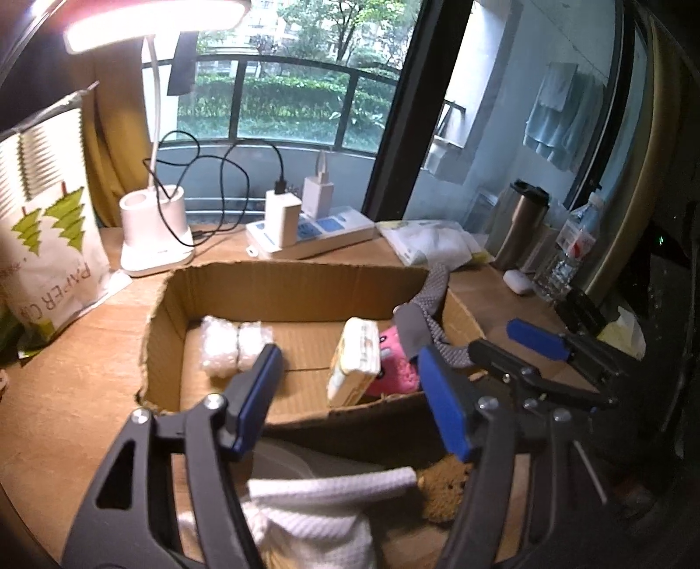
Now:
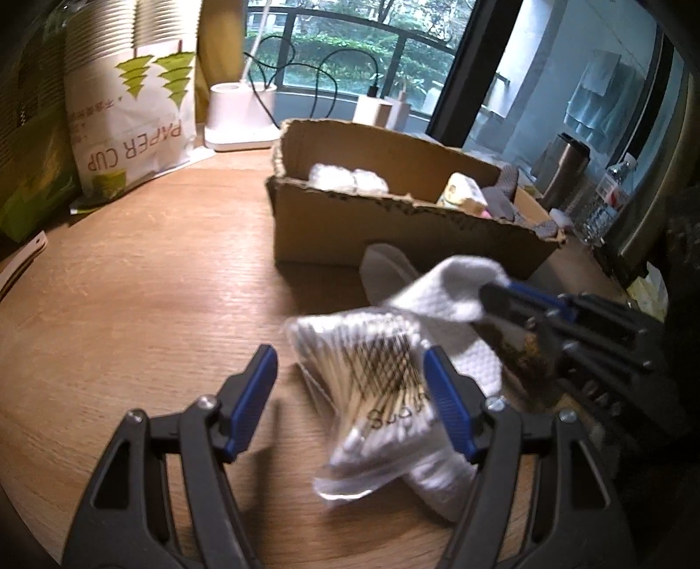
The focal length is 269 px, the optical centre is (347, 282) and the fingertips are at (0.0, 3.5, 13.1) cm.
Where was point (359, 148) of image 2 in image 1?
[251, 288]
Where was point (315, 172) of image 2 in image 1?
[204, 328]
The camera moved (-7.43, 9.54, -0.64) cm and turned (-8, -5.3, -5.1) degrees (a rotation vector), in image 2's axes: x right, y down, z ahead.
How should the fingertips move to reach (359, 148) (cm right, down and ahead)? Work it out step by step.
Match in image 1: (251, 288)
Lens distortion: too large to triangulate
Estimated depth ~ 23.9 cm
Right of the camera ~ 1.1 cm
Down from the camera ~ -13.1 cm
Offset = (right, down, depth) - fingertips = (1.1, -13.1, 23.9) - (0.0, 3.5, 13.1) = (1.1, -16.6, 10.8) cm
If I closed now, would that point be between the fingertips? no
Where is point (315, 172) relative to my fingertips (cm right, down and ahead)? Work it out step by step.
Match in image 1: (204, 328)
Lens distortion: too large to triangulate
Estimated depth ~ 21.3 cm
Right of the camera ~ -2.8 cm
Down from the camera ~ -9.3 cm
Offset = (right, down, depth) - fingertips = (-2.8, -9.3, 21.3) - (0.0, 3.5, 13.1) = (-2.8, -12.8, 8.2) cm
If I closed now, would that point be between the fingertips? no
